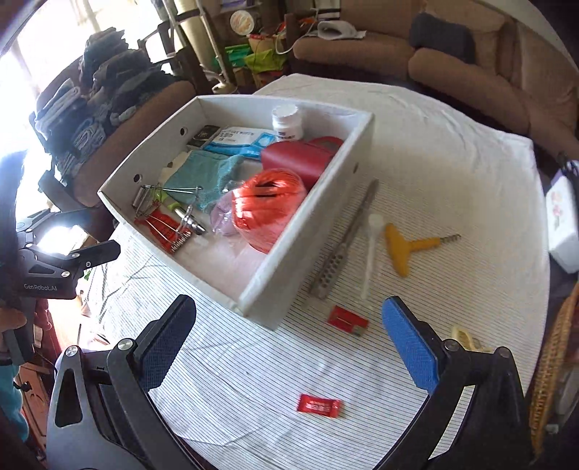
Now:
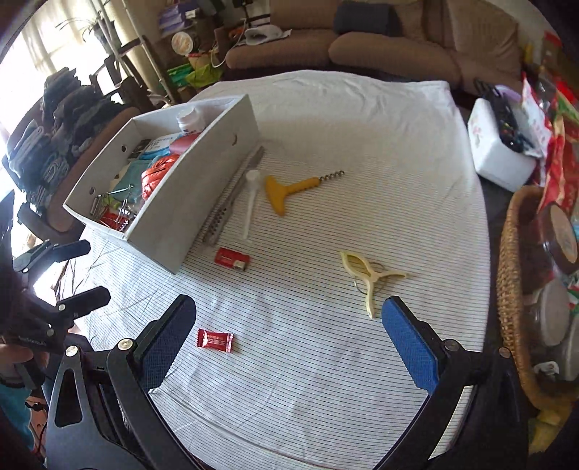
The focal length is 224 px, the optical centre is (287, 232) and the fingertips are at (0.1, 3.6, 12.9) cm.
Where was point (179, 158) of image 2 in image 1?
[308, 190]
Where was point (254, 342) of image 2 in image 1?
[360, 408]
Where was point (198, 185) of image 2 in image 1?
[322, 227]
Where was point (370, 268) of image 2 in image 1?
[471, 343]
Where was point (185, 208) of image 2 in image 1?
[306, 259]
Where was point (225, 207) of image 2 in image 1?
[340, 253]
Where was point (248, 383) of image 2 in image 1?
[345, 443]
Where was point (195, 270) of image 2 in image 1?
[299, 326]
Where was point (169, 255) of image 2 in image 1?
[277, 314]
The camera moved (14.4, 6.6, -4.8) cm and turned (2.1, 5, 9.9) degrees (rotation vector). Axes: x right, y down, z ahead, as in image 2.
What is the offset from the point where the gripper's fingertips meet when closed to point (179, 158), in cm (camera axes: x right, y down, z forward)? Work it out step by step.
Same point in image 1: (308, 190)
Lens distortion: too large to triangulate
Depth ≈ 26.0 cm
Right of the camera ≈ -14.3 cm
Down from the camera ≈ -9.8 cm
From the fingertips = (right, down, depth) - fingertips = (-14.3, -9.8, 26.0) - (0.1, 3.6, 12.9) = (-14.4, -13.4, 13.1) cm
Would the fingertips close on that exact spot? no
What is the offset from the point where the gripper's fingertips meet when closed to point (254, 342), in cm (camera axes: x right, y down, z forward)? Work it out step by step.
Same point in image 1: (360, 408)
Lens distortion: too large to triangulate
Depth ≈ 23.9 cm
Right of the camera ≈ -3.9 cm
Down from the camera ≈ 12.9 cm
From the fingertips = (right, down, depth) - fingertips = (-3.9, 12.9, 23.9) - (0.1, 3.6, 12.9) = (-4.0, 9.3, 11.0) cm
Would the fingertips close on that exact spot? no
